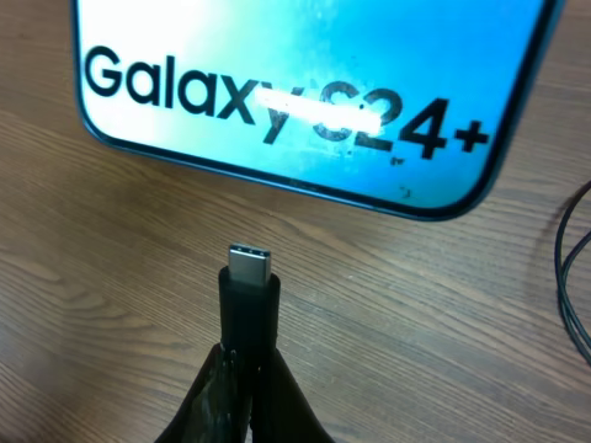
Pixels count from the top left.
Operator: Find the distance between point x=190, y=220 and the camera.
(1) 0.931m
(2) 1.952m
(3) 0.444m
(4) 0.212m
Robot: (3) 0.444m
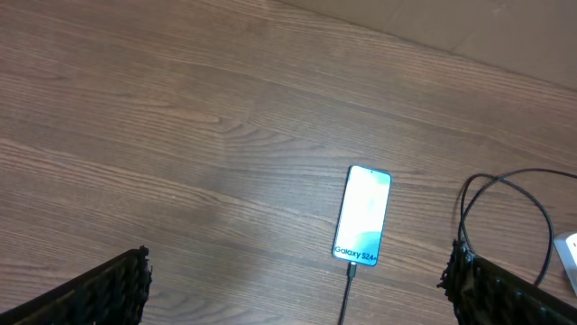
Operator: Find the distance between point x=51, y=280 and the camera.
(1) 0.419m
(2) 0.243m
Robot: (1) 0.419m
